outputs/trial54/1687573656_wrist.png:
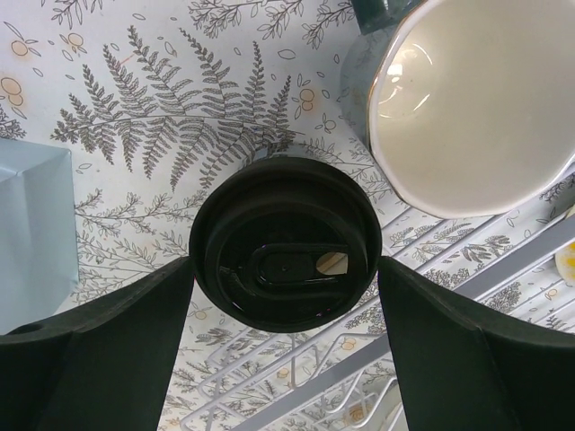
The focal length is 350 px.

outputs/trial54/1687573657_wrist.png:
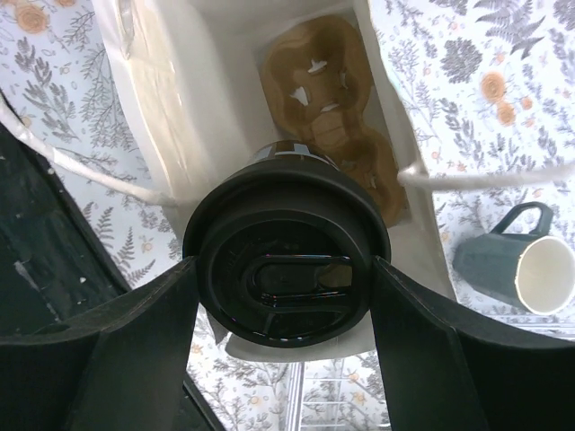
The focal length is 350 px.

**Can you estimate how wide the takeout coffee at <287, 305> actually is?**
7.8 centimetres.

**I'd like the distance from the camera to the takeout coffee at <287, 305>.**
14.2 centimetres.

